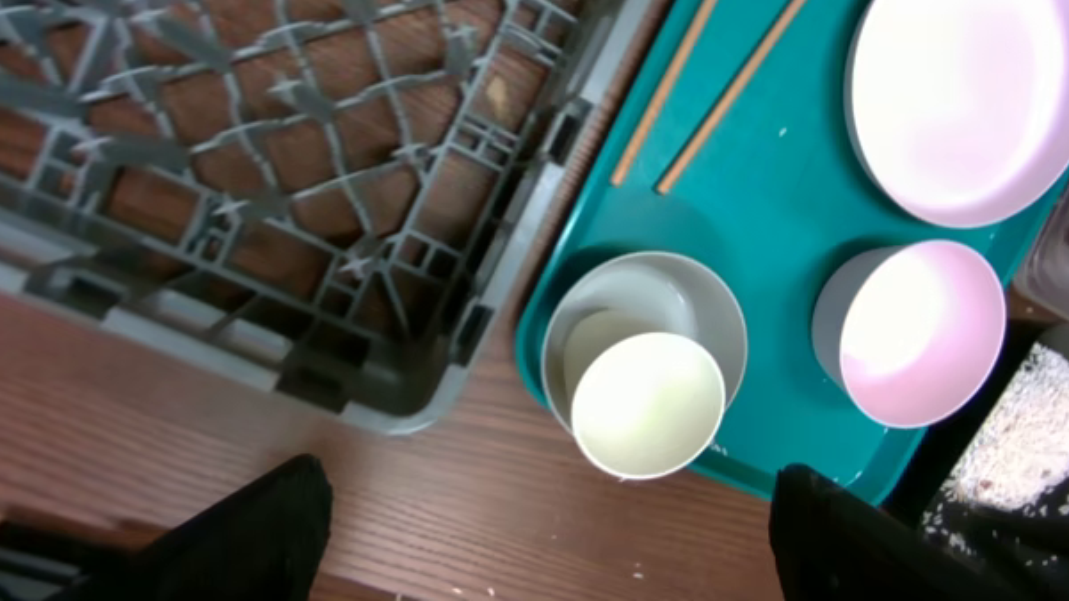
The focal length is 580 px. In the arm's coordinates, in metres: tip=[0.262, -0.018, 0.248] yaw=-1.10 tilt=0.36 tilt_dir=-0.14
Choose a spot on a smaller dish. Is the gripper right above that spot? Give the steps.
Smaller dish: at (918, 331)
Where the gripper would land: (472, 302)
Offset right in the picture: about 0.307 m
Offset up in the picture: about -0.046 m
Picture right, in the arm's axes = (cos(yaw), sin(yaw)) = (cos(-1.10), sin(-1.10)) = (0.454, -0.891)
Picture up, in the arm's axes = (-sin(yaw), cos(yaw)) = (0.891, 0.454)
Move = offset right * picture right + offset up * picture up = 0.307 * (0.454, -0.891) + (-0.046) * (0.891, 0.454) = (0.098, -0.294) m
Target = tip + move = (0.262, -0.018) + (0.098, -0.294) = (0.360, -0.312) m
Length of the move = sqrt(0.098^2 + (-0.294)^2) = 0.310 m
Lined up (within 0.02 m)? 0.310 >= 0.02, so no
